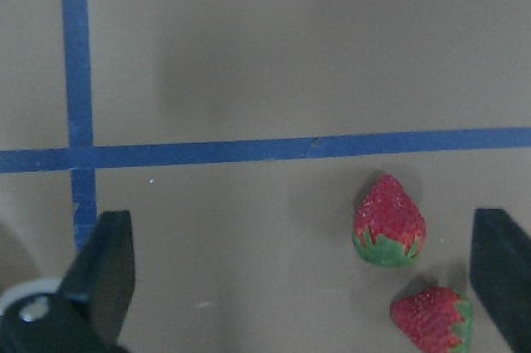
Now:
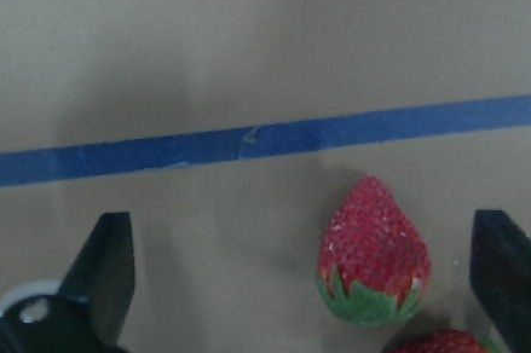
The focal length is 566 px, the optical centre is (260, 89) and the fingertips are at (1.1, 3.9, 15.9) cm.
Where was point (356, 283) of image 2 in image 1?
[380, 235]
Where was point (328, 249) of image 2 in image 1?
[362, 216]
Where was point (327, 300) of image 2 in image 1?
[360, 249]
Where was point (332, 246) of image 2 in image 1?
[364, 214]
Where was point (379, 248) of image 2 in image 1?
[395, 215]
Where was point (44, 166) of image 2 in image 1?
[187, 154]
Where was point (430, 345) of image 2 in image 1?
[423, 295]
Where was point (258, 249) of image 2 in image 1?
[313, 219]
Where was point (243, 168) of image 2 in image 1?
[309, 164]
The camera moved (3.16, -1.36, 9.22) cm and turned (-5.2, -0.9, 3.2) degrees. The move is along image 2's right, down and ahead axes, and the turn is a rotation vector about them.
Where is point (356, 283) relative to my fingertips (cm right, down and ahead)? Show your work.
Match in image 1: (380, 235)
Lens distortion: small
Corrected for the turn = (380, 235) rotated by (5.2, 0.9, -3.2) degrees = (393, 175)
Shift in y = 175 - 283 = -108 px
Pixels from centre = 175 - 89 = 86 px
Depth = (focal length * move down - pixels from centre * move ahead) / shift = (566 * (-1.36) - 86 * 9.22) / (-108) = (-769.76 - 792.92) / (-108) = -1562.68 / (-108) = 14.5 cm
Right of the camera = (x - centre x) * depth / focal length = (356 - 260) * 14.5 / 566 = 2.5 cm
Down from the camera = (y - centre y) * depth / focal length = (283 - 89) * 14.5 / 566 = 5.0 cm
Offset = (right, down, depth) - fingertips = (2.5, 5.0, 14.5) - (1.1, 3.9, 15.9) = (1.4, 1.1, -1.4) cm
Between the fingers? yes
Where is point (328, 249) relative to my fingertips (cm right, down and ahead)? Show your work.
Match in image 1: (362, 216)
Lens distortion: small
Corrected for the turn = (362, 216) rotated by (5.2, 0.9, -3.2) degrees = (375, 157)
Shift in y = 157 - 249 = -92 px
Pixels from centre = 157 - 89 = 68 px
Depth = (focal length * move down - pixels from centre * move ahead) / shift = (566 * (-1.36) - 68 * 9.22) / (-92) = (-769.76 - 626.96) / (-92) = -1396.72 / (-92) = 15.2 cm
Right of the camera = (x - centre x) * depth / focal length = (328 - 260) * 15.2 / 566 = 1.8 cm
Down from the camera = (y - centre y) * depth / focal length = (249 - 89) * 15.2 / 566 = 4.3 cm
Offset = (right, down, depth) - fingertips = (1.8, 4.3, 15.2) - (1.1, 3.9, 15.9) = (0.7, 0.4, -0.7) cm
Between the fingers? yes
